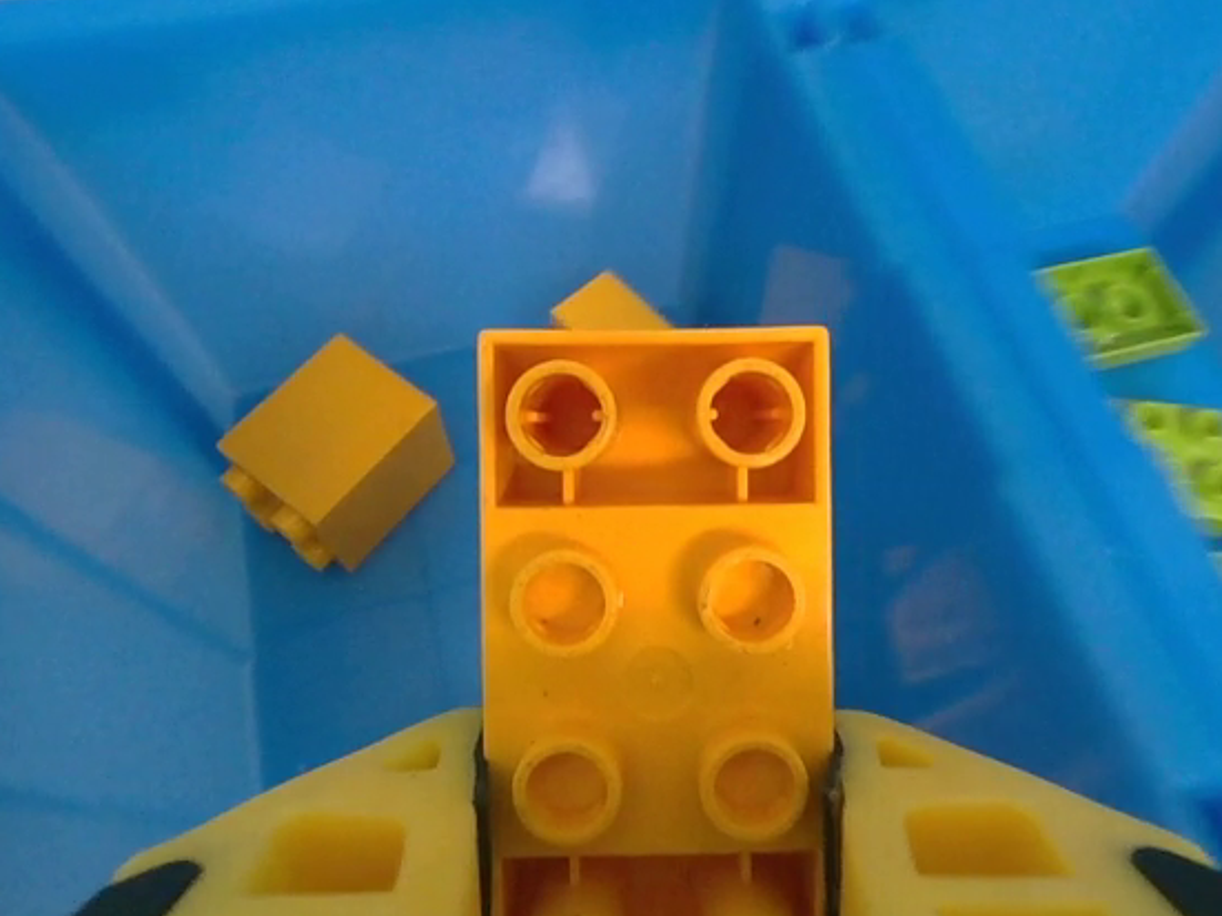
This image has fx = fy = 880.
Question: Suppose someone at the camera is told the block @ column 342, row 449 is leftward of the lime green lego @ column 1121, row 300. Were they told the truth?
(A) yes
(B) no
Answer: A

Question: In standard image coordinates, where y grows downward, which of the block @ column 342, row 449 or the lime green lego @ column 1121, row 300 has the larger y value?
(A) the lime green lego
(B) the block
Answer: B

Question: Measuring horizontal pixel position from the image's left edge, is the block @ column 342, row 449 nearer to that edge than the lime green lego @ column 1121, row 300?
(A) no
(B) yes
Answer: B

